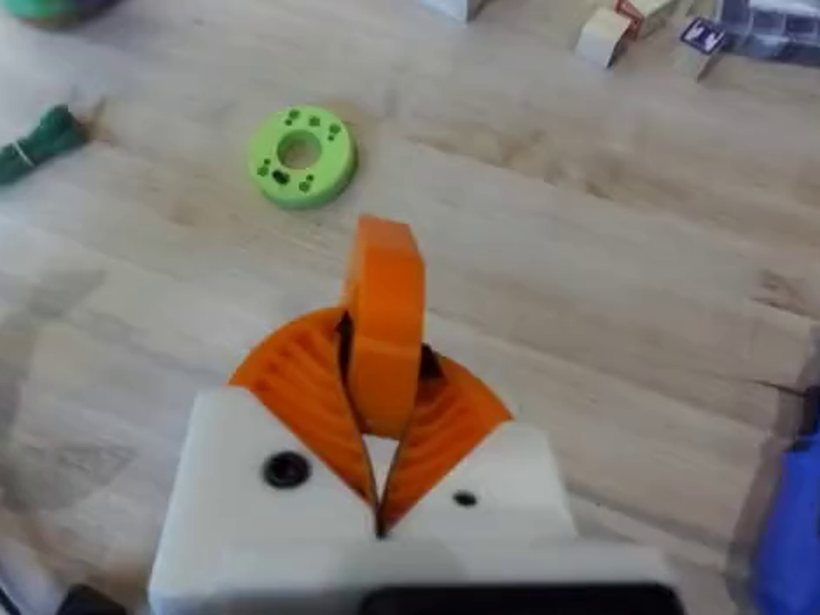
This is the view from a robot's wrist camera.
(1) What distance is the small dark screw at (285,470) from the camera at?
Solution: 14.2cm.
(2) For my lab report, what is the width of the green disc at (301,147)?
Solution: 8.8cm.
